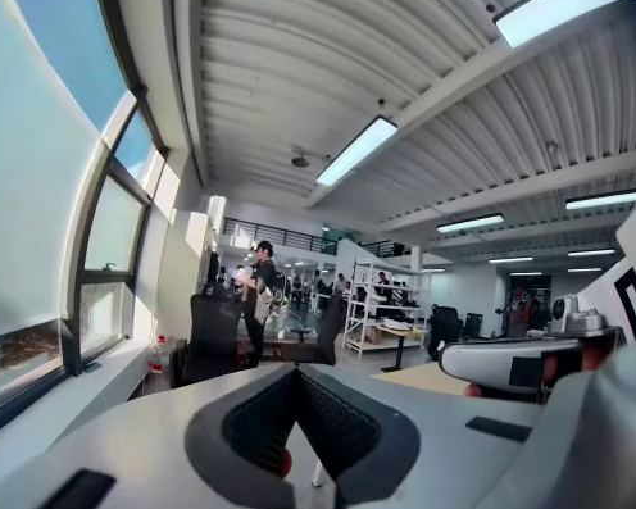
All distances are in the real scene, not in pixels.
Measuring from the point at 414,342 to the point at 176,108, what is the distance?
18.106ft

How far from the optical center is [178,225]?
171.9 cm

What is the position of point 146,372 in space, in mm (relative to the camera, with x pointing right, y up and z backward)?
(-1622, -1129, -1239)

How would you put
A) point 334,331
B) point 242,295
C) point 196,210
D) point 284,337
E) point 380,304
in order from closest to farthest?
1. point 334,331
2. point 242,295
3. point 196,210
4. point 284,337
5. point 380,304

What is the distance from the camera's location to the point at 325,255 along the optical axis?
4.900m

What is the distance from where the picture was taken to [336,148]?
213.8 cm

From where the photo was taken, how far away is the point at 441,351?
135mm

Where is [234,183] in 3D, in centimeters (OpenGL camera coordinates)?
(-140.1, 122.8, -303.2)

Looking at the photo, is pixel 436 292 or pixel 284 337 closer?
pixel 284 337

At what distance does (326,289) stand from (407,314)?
80.31 inches

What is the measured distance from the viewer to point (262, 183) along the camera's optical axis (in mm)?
3083

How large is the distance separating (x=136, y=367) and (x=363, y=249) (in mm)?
4684

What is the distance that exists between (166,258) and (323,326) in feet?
6.067

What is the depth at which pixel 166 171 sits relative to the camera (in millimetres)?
1683

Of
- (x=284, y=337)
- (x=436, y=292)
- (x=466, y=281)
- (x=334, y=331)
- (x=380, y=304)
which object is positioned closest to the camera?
(x=334, y=331)

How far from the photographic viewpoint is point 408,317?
13.999ft

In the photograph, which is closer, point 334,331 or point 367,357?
point 334,331

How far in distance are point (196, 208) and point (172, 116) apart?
173.8cm

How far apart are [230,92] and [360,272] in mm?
3663

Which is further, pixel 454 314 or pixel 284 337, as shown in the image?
pixel 284 337

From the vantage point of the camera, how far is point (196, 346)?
1.421 meters

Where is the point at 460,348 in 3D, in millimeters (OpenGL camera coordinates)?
(110, -68, -123)

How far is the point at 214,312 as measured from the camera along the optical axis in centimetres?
160.2
